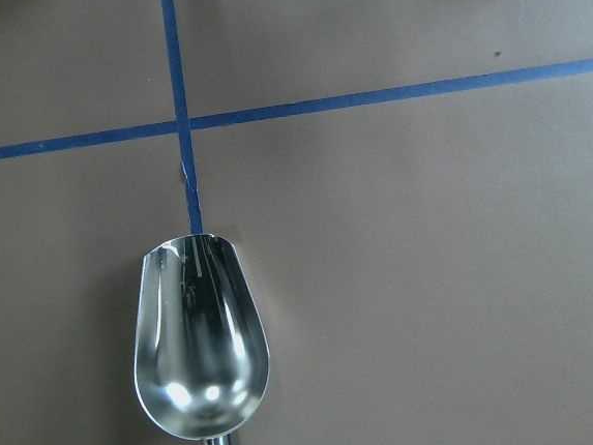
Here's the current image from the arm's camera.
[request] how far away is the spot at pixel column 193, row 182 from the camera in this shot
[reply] 38.5 centimeters
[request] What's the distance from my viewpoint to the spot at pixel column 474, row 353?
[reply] 37.8 centimeters
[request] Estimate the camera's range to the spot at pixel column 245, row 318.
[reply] 35.6 centimeters
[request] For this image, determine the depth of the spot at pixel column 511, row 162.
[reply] 38.2 centimeters
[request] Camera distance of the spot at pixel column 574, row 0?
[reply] 38.5 centimeters
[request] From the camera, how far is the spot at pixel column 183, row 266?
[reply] 36.5 centimeters
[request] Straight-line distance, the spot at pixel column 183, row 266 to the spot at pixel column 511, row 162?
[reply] 27.0 centimeters
